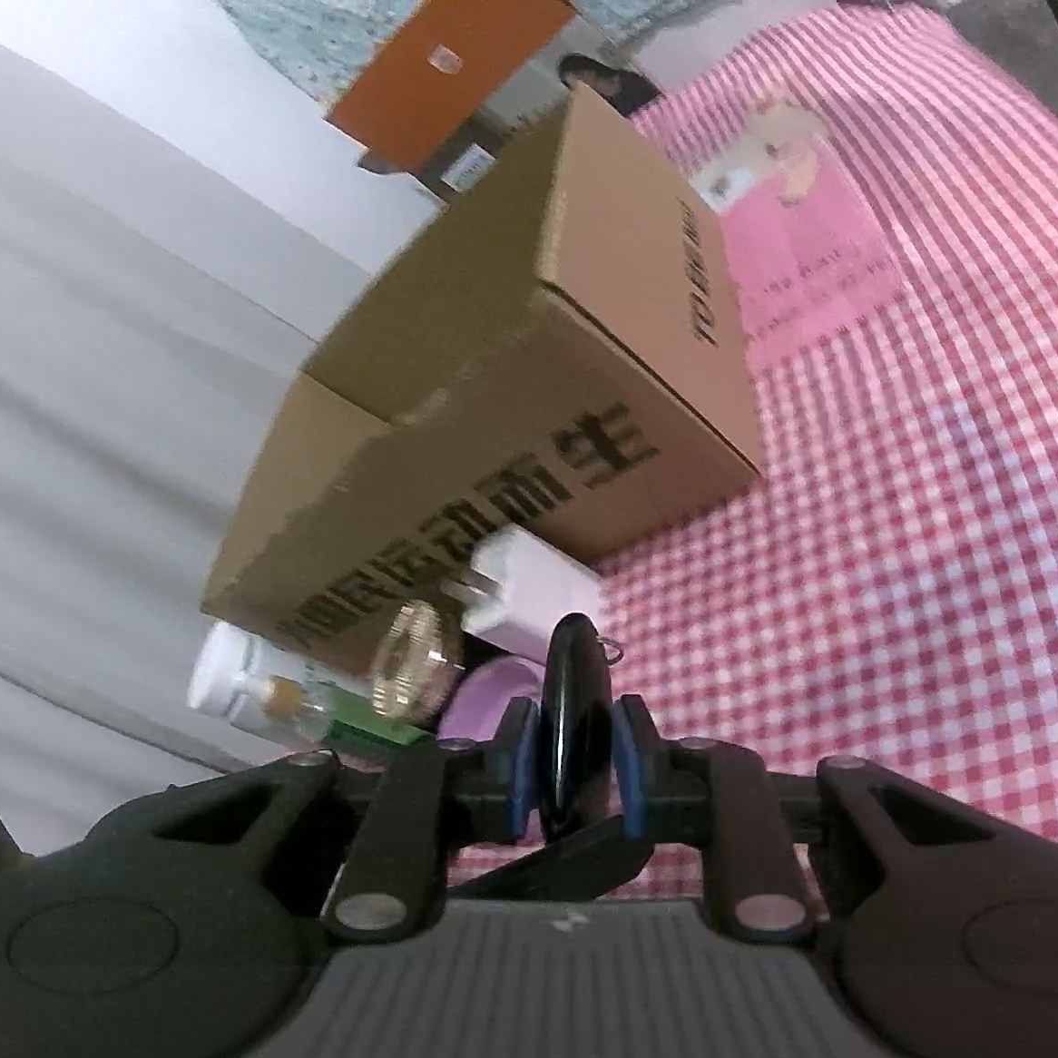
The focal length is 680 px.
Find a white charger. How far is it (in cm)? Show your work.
Position in the image: (517, 587)
Edge pixels: (500, 648), (558, 552)
Apparent size = √((558 − 500)² + (648 − 552)²) = 112 px
Actual size ≈ 4.5 cm
Distance from the camera = focal length × actual size ÷ apparent size = 680 × 4.5 ÷ 112 = 27.3 cm
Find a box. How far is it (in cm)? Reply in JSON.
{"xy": [543, 366], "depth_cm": 20.1}
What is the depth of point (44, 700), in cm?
91.2
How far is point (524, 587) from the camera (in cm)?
25.4
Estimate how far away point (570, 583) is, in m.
0.272
